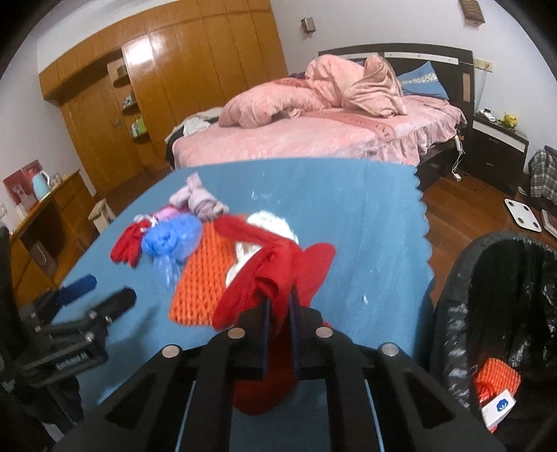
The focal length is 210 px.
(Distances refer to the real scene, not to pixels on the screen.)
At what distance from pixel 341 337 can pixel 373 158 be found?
0.764 metres

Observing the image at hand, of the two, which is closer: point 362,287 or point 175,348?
point 175,348

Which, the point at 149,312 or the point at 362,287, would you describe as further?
the point at 149,312

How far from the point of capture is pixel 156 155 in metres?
2.558

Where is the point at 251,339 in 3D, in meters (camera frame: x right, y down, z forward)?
(-0.010, 0.039, 0.075)

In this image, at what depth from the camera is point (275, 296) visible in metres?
0.114

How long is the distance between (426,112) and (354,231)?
1.282 m

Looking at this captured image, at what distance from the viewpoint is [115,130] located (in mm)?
2230

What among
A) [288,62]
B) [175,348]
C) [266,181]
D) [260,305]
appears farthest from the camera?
[288,62]

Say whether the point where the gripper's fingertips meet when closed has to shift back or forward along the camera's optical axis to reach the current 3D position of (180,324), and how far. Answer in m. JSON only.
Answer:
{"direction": "forward", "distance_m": 0.042}

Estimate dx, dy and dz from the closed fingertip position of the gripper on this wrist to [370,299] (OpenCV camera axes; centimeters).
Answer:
(7.3, 1.3, 2.6)

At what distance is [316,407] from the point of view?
104mm

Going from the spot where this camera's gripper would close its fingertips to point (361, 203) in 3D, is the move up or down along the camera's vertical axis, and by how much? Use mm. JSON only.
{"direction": "up", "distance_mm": 78}

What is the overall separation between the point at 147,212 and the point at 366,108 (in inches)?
36.61

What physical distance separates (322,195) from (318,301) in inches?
6.17

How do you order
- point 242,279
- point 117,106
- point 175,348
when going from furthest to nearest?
point 117,106 → point 242,279 → point 175,348

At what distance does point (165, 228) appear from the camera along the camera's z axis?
232mm

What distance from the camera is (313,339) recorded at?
0.075 meters

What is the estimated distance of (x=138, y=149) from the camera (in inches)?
96.15

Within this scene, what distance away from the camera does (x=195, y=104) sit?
2391 mm

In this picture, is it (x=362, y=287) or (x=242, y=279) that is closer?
(x=242, y=279)

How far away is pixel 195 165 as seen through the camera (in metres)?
0.680

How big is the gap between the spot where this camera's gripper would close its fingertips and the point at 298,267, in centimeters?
2.1

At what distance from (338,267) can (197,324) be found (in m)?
0.136

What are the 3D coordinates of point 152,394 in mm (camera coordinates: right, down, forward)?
(-38, 47, 42)

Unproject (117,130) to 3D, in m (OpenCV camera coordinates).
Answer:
(-2.463, -1.632, 2.258)

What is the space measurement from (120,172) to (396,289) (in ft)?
12.368
